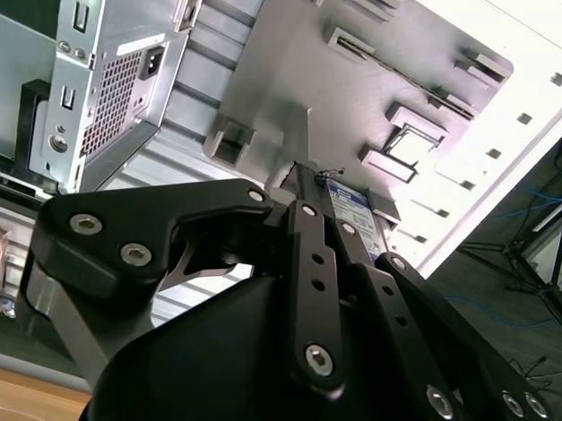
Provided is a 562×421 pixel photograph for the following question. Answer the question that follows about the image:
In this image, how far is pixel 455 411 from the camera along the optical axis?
0.065 metres

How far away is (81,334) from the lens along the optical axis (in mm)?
68

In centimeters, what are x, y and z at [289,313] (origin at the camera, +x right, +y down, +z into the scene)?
(0.2, 2.1, 7.2)

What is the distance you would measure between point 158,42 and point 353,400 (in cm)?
23.8

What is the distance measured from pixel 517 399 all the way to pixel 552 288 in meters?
1.263

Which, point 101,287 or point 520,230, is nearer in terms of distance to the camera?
point 101,287

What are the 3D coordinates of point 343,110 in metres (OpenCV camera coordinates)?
(0.058, -0.093, 0.330)

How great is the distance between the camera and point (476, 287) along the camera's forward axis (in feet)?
5.002

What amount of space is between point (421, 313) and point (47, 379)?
1.004 metres

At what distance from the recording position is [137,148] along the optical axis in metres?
0.299

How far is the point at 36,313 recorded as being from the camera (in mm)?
80

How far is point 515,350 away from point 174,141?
6.532 ft

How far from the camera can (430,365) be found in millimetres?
74

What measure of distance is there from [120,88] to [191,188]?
0.592 ft

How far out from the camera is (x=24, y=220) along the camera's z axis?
1.385 ft

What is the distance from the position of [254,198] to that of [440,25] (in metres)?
0.266

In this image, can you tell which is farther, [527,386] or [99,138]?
[99,138]

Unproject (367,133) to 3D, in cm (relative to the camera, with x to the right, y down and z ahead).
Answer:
(8.2, -7.4, 34.0)

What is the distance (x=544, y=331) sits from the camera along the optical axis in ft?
5.398

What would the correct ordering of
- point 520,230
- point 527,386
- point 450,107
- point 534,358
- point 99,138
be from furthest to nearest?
point 534,358
point 520,230
point 450,107
point 99,138
point 527,386

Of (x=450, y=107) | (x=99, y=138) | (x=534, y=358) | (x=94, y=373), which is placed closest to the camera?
(x=94, y=373)

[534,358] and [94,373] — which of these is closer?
[94,373]

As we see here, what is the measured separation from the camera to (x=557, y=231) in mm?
1207
